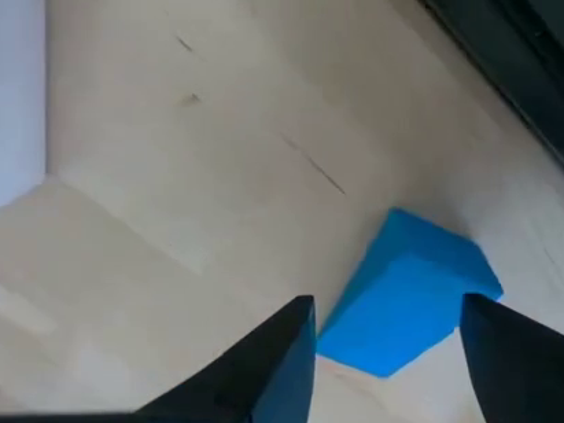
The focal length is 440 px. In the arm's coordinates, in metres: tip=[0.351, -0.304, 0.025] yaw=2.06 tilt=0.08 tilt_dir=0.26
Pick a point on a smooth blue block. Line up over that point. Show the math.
Smooth blue block: pixel (406, 306)
Going straight down, the gripper lands at: (382, 288)
Gap right in the image ≈ 0.007 m
Gap up in the image ≈ -0.006 m
Image right, in the arm's axes = (cos(yaw), sin(yaw)) = (cos(2.06), sin(2.06)) = (-0.470, 0.883)
Image up, in the arm's axes = (-sin(yaw), cos(yaw)) = (-0.883, -0.470)
Move = gap right × image right + gap up × image up = 0.007 × (-0.470, 0.883) + (-0.006) × (-0.883, -0.470) = (0.002, 0.009) m
Goal = tip + move = (0.351, -0.304) + (0.002, 0.009) = (0.353, -0.295) m
Length of the move = √(0.002² + 0.009²) = 0.009 m
Lined up before the move (within 0.02 m)? 0.009 < 0.02, so yes
